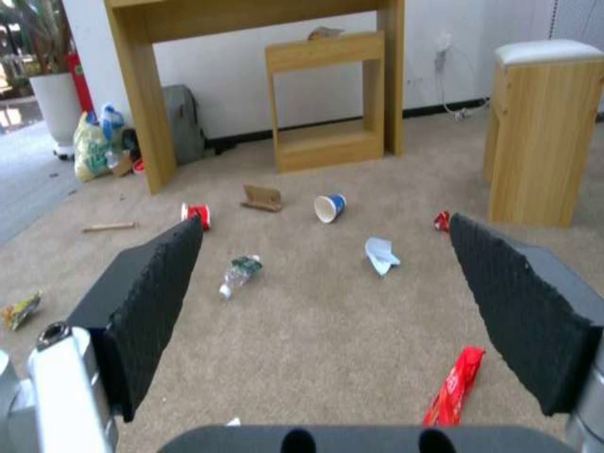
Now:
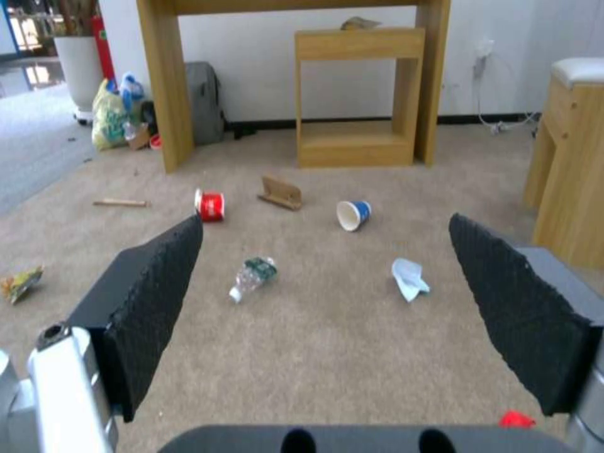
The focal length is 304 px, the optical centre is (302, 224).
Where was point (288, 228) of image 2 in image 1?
[271, 228]
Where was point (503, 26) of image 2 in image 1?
[458, 21]
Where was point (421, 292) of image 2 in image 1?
[392, 265]
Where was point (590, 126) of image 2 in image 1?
[524, 101]
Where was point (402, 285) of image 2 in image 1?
[375, 262]
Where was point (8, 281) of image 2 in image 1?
[8, 309]
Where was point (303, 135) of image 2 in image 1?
[280, 142]
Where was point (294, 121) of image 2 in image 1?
[271, 130]
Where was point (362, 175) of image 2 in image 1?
[337, 173]
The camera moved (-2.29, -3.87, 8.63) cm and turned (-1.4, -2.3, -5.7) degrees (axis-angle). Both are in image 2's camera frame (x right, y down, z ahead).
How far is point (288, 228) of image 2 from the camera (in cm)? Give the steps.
Match in image 1: (271, 228)
Lens distortion: small
Corrected for the turn = (271, 228) rotated by (1.4, 2.3, 5.7) degrees = (283, 218)
Parallax in y = 218 − 228 = -10 px
Pixels from centre = 218 − 224 = -6 px
Depth = (focal length × move down − pixels from centre × move ahead) ÷ parallax = (304 × (-3.87) − (-6) × 8.63) ÷ (-10) = (-1176.48 − (-51.78)) ÷ (-10) = -1124.7 ÷ (-10) = 112.5 cm
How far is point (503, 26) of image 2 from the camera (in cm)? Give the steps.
Match in image 1: (458, 21)
Lens distortion: small, but non-square pixels can throw off triangulation
Estimated depth ≈ 183.7 cm
